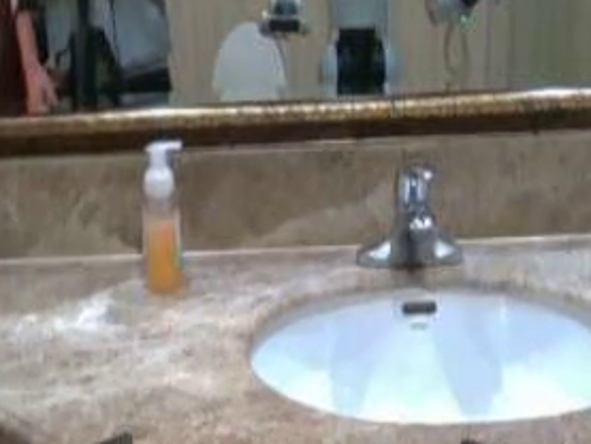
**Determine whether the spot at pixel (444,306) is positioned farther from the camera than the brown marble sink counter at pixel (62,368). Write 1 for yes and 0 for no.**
1

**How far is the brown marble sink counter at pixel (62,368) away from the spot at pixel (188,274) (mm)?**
236 mm.

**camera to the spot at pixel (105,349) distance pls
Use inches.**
28.0 in.

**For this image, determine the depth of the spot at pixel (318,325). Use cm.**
76.7 cm.

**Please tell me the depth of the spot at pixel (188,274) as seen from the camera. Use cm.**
88.5 cm.

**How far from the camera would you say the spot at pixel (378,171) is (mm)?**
951 mm.

